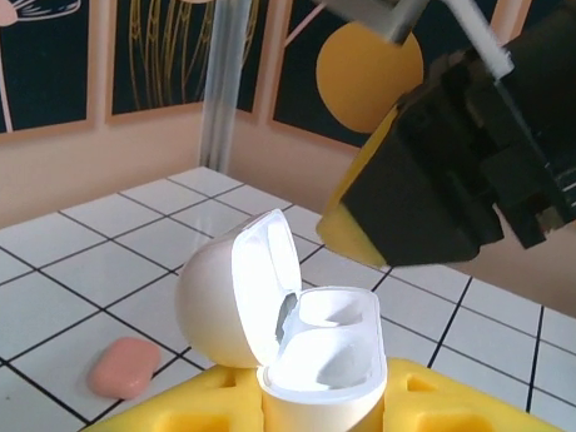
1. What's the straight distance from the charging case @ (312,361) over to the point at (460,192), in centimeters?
11.9
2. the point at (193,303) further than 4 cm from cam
yes
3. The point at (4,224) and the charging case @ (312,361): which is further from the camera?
point at (4,224)
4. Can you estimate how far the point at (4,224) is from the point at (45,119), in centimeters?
13.9
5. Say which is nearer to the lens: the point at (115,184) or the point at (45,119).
point at (45,119)
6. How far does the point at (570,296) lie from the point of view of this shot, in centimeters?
70.9
